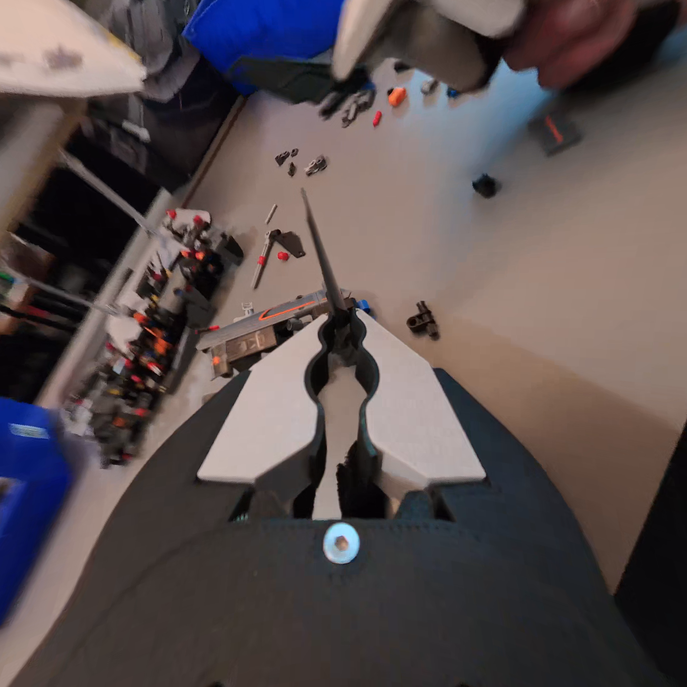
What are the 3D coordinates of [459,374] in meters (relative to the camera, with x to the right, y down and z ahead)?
(0.062, 0.017, 0.154)

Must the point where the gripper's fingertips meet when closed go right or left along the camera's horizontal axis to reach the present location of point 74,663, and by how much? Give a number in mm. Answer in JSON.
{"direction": "left", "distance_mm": 35}

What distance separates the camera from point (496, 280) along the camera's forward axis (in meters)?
0.161

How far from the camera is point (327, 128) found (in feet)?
1.027

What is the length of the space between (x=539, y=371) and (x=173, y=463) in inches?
5.87

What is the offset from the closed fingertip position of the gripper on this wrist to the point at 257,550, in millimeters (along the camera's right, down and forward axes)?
(-15, 50, -103)

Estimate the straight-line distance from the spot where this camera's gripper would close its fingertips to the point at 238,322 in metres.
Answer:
0.079

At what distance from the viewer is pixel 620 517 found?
106mm

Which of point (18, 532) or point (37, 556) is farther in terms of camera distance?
point (37, 556)

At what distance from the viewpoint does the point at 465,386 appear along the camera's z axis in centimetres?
15.1

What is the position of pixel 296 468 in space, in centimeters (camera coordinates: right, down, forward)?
(-1.1, 3.0, 6.8)

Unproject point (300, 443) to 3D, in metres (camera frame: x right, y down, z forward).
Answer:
(-0.011, 0.024, 0.070)

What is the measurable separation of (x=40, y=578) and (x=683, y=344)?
590mm

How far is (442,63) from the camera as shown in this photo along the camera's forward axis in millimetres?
141

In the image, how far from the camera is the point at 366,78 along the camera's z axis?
12.6 cm

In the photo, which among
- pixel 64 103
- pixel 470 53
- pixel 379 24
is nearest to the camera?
pixel 379 24

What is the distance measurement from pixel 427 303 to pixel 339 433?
9.8 cm

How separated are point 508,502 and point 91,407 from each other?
347mm

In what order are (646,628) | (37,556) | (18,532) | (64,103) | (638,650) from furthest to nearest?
(37,556)
(18,532)
(64,103)
(646,628)
(638,650)

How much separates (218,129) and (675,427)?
0.671 metres

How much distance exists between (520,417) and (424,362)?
0.232 feet

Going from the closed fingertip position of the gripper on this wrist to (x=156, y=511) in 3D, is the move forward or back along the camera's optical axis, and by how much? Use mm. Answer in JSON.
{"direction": "back", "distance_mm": 94}

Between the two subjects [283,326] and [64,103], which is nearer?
[283,326]

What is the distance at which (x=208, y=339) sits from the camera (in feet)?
0.625

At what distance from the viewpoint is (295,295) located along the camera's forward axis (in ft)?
0.818

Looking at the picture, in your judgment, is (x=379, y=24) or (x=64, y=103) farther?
(x=64, y=103)

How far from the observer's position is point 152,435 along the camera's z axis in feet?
0.984
